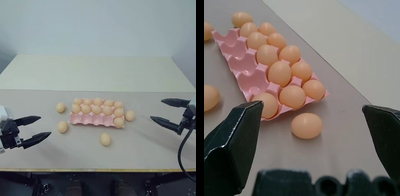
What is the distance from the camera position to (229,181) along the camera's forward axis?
0.062m

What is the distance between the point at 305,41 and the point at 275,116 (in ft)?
0.897

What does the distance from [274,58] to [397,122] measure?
10.14 inches

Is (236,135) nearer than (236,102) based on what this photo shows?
Yes

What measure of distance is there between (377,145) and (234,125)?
72 millimetres

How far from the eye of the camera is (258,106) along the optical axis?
0.093 metres

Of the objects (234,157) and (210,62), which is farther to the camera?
(210,62)

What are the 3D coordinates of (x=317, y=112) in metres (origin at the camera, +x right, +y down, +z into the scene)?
(0.027, 0.025, 0.286)

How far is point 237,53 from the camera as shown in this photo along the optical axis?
318mm

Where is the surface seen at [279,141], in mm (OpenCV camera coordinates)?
(-33, 62, 233)

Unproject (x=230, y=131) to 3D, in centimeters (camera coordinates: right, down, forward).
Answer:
(-2.7, 1.3, 6.1)

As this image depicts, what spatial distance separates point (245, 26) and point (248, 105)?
31.2 cm

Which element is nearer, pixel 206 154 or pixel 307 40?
pixel 206 154

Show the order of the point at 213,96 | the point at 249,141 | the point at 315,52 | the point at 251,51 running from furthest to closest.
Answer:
the point at 315,52, the point at 251,51, the point at 213,96, the point at 249,141

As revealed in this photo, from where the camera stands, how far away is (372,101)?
0.337 m

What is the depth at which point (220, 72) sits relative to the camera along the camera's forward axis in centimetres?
29.7

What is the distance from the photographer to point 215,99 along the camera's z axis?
0.753 ft

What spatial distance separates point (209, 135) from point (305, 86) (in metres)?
0.218

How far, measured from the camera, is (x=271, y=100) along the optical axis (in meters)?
0.231

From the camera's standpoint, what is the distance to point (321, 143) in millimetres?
243

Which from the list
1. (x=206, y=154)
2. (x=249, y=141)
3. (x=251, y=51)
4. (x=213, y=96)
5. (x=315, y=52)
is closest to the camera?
(x=206, y=154)

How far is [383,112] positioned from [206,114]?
9.33 inches

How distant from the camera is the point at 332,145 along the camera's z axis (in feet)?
0.801
